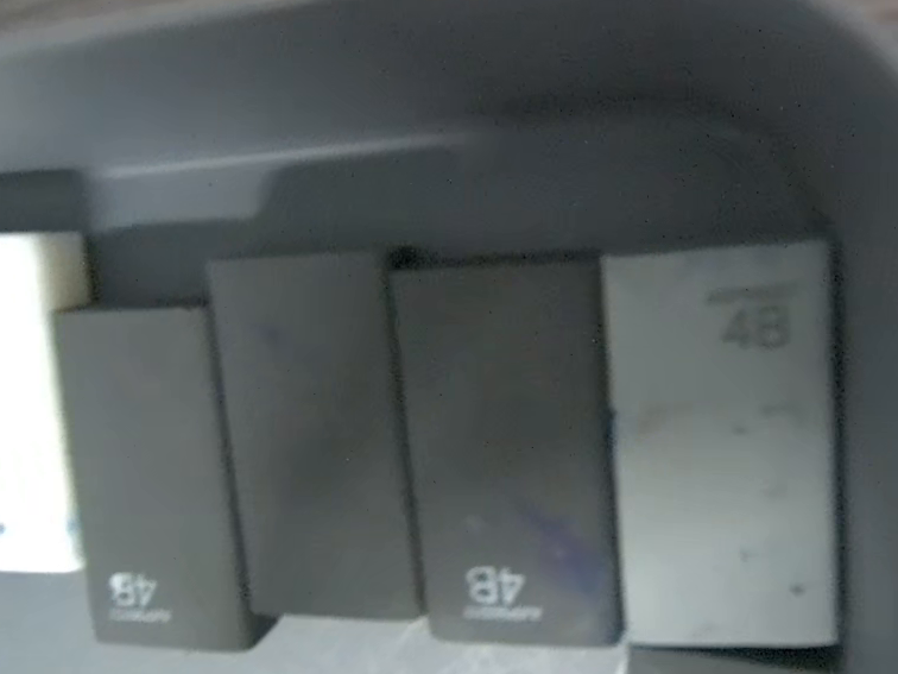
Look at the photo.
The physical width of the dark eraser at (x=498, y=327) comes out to 2.6 cm.
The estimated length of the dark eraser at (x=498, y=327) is 4.5 cm.
